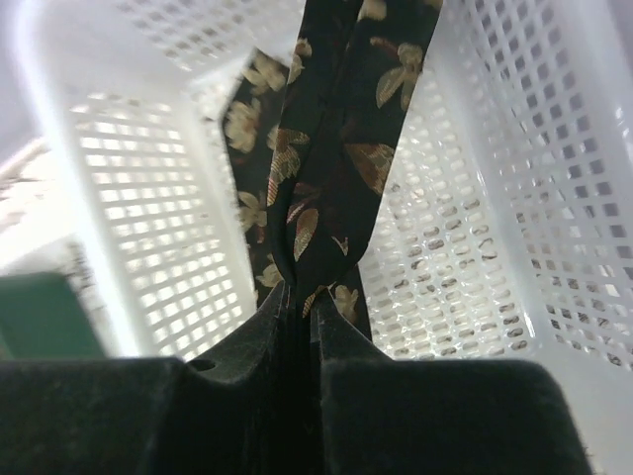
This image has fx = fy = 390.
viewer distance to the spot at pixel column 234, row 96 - 28.1 cm
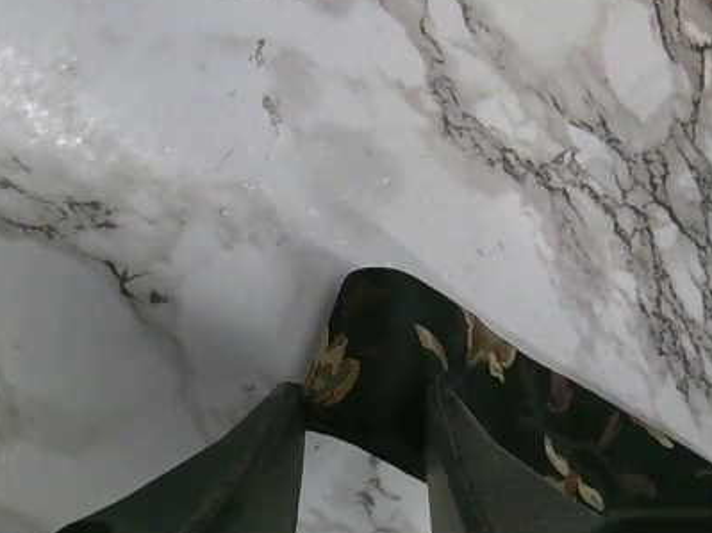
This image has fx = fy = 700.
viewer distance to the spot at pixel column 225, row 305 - 15.7 cm
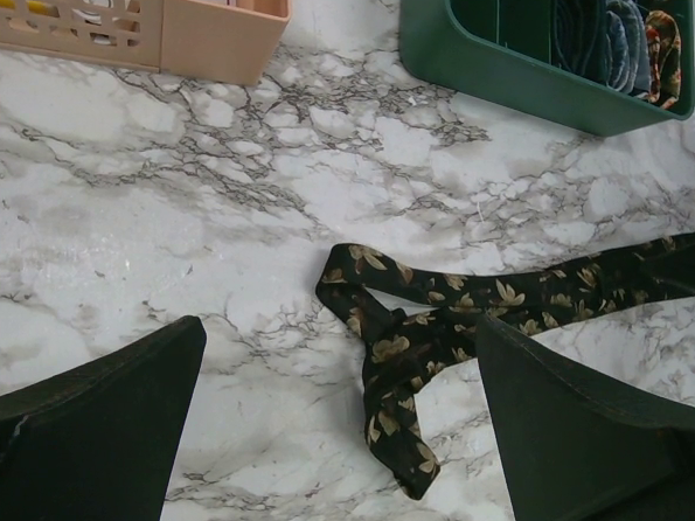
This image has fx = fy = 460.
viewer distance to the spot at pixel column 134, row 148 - 31.6 cm
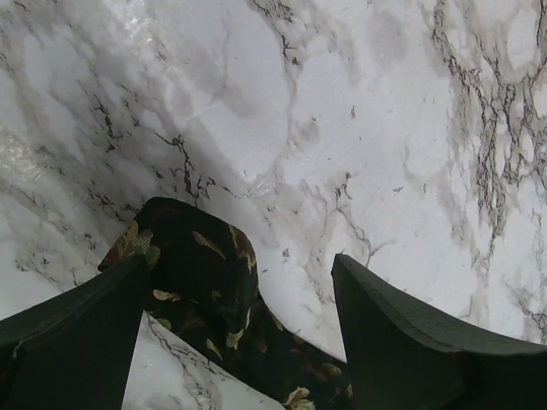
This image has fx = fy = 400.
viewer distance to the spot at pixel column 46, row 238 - 16.8 cm
